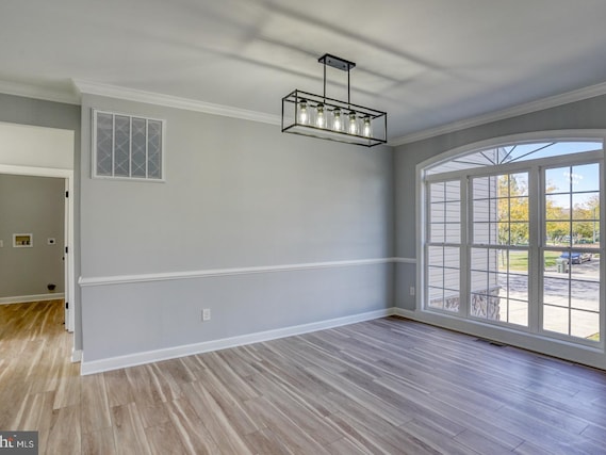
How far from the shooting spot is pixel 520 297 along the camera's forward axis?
407 centimetres

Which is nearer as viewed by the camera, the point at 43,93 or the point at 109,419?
the point at 109,419

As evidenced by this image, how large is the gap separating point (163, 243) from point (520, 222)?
161 inches

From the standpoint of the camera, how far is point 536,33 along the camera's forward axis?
8.02 ft

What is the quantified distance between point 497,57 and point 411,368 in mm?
2876

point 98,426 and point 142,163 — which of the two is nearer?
point 98,426

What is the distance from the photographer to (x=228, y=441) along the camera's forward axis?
2266 millimetres

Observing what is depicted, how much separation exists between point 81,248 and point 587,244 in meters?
5.00

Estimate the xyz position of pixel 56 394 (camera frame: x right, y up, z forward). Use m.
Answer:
(-2.03, -1.38, 2.88)

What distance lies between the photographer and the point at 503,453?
2120 mm

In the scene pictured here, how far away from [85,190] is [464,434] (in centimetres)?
372

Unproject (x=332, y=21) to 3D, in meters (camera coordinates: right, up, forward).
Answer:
(0.20, 1.37, 2.31)

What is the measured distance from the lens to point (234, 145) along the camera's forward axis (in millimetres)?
4065

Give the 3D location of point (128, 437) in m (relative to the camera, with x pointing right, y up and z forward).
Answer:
(-1.16, -1.39, 2.30)

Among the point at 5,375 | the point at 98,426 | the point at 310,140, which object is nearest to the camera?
the point at 98,426

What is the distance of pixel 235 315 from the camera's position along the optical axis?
4076mm

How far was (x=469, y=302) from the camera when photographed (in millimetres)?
4605

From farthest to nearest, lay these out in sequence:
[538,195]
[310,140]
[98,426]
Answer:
[310,140] > [538,195] > [98,426]

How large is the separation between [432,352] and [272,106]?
3.29 m

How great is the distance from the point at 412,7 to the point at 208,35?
55.3 inches

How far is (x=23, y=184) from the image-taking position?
645 centimetres

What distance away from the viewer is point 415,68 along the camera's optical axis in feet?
9.88

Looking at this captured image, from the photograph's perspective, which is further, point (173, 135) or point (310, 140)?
point (310, 140)
